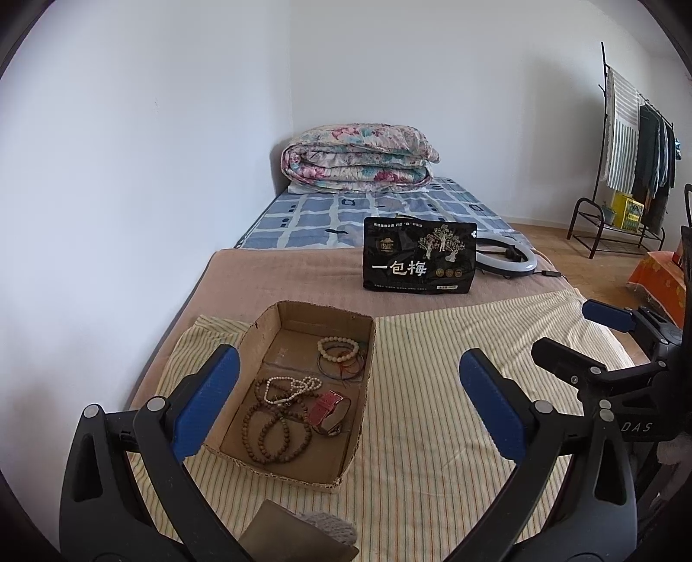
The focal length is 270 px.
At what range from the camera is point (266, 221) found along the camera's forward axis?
3.087 feet

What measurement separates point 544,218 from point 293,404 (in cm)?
233.3

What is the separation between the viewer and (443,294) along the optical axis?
1.780 feet

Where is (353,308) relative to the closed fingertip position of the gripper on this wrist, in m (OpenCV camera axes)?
(0.012, 0.032, 0.378)

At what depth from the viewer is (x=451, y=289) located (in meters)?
0.533

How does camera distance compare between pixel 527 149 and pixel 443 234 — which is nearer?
pixel 443 234

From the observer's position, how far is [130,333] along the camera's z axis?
336mm

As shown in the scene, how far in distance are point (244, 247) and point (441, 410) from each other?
0.677m

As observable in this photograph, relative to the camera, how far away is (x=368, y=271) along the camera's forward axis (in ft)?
1.757

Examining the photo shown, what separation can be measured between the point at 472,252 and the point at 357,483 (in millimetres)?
462

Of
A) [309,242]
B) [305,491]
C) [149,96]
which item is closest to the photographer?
[305,491]

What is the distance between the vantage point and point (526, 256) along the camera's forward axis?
63.6cm

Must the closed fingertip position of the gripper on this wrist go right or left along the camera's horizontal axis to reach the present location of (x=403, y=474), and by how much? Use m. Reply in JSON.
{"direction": "right", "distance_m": 0.066}

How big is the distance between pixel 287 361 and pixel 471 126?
70.05 inches

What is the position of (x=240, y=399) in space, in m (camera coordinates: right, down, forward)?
(-0.146, 0.173, 0.316)

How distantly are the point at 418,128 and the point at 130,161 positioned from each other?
5.237 feet

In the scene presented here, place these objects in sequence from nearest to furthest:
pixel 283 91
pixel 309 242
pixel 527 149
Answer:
pixel 309 242, pixel 283 91, pixel 527 149

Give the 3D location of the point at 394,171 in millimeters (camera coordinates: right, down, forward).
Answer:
(224, -481, 1188)

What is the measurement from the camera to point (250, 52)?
2.274ft

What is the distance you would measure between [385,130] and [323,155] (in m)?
0.308

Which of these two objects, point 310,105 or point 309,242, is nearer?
point 309,242

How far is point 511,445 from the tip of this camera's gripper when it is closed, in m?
0.091

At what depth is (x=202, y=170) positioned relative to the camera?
0.566 m

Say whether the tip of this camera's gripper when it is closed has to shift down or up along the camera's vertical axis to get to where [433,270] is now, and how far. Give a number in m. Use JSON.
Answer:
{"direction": "up", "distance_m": 0.039}

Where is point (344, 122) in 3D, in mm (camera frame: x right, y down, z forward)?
(-20, -928, 1464)

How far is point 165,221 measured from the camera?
44.2 centimetres

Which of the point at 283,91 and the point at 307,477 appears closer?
the point at 307,477
